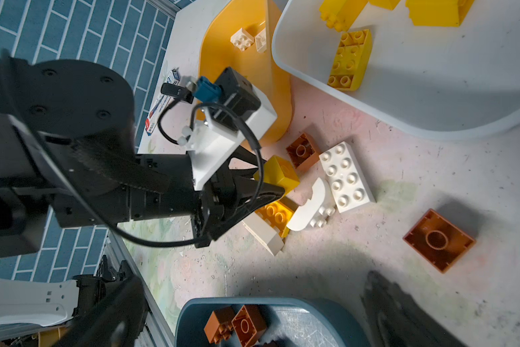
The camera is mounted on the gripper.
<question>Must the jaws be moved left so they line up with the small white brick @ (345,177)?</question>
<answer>no</answer>
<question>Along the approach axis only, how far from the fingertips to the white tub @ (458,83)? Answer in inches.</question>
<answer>5.4</answer>
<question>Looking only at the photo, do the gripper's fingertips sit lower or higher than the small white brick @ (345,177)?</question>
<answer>lower</answer>
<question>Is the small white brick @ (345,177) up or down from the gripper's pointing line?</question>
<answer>down</answer>
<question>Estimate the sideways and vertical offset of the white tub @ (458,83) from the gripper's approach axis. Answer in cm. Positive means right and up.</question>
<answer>[+18.5, +5.2]</answer>
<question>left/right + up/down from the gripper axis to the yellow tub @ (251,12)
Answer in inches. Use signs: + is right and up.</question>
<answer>[+0.4, +4.7]</answer>
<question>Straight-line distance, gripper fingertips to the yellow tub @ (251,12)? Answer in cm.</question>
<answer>41.5</answer>
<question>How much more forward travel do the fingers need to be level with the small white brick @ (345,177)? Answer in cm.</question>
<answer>13.3</answer>
